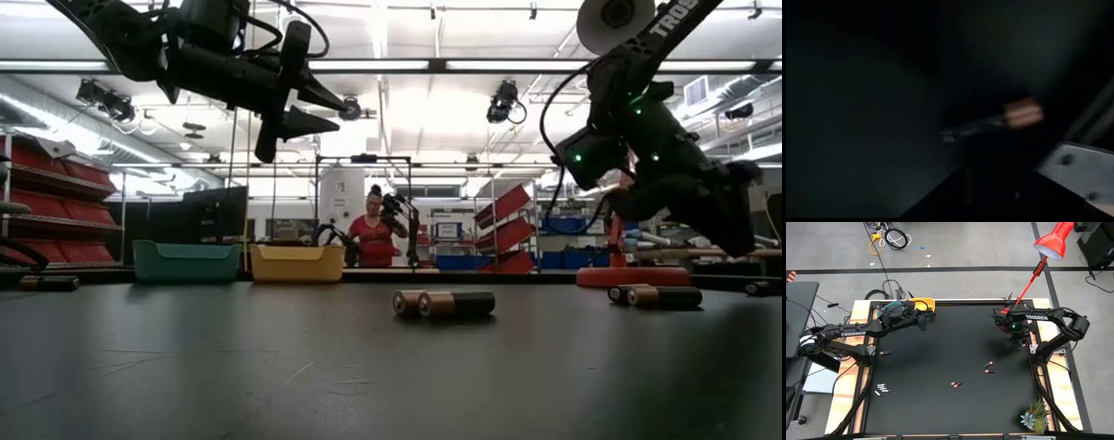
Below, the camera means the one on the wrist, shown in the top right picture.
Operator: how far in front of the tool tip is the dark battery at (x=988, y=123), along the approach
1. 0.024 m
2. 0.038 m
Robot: 2
